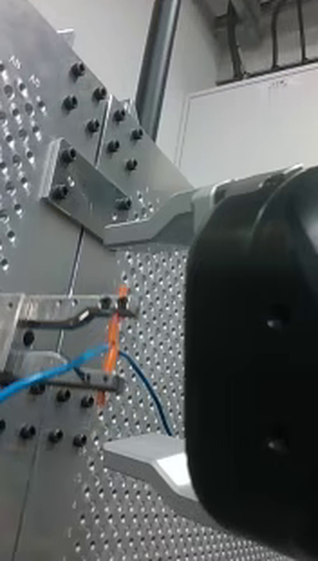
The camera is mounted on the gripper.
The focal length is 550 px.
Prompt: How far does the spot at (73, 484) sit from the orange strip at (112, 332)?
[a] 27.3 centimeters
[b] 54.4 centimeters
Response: [a]

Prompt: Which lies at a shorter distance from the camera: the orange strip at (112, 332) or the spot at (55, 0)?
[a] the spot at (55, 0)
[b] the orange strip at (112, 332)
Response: [b]

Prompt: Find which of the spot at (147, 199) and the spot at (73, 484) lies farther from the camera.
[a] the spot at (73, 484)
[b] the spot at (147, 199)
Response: [b]

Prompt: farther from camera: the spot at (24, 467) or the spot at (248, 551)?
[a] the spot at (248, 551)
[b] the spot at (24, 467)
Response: [a]

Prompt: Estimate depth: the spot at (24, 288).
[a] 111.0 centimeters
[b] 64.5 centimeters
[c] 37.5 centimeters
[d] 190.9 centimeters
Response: [c]

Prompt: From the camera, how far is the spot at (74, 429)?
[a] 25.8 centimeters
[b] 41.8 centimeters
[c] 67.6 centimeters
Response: [b]

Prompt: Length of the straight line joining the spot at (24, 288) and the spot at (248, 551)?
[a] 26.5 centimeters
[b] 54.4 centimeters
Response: [b]

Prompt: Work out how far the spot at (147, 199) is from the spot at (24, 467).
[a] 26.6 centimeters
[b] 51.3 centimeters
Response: [a]

